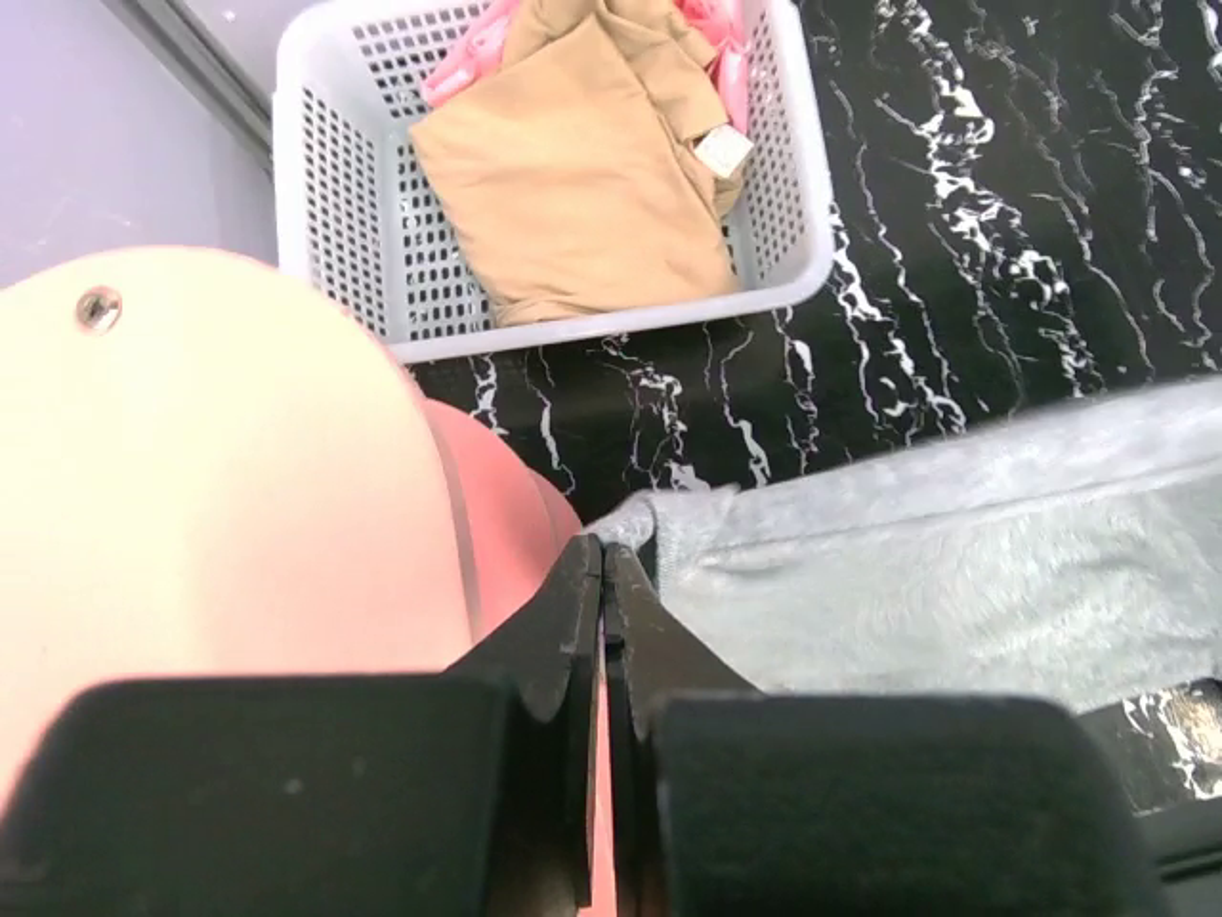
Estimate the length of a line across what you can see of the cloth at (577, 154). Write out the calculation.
Actual span: about 20.9 cm
Endpoints: (426, 175), (702, 137)
Span in pixels = sqrt((702 - 426)^2 + (175 - 137)^2) = 279 px
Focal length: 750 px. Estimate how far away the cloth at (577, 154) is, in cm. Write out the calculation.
Depth = focal length * actual span / span in pixels = 750 * 20.9 / 279 = 56.2 cm
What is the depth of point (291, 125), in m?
0.501
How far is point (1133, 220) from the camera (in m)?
0.547
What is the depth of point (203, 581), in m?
0.186
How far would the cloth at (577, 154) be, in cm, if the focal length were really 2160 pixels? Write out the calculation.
Depth = focal length * actual span / span in pixels = 2160 * 20.9 / 279 = 161.8 cm
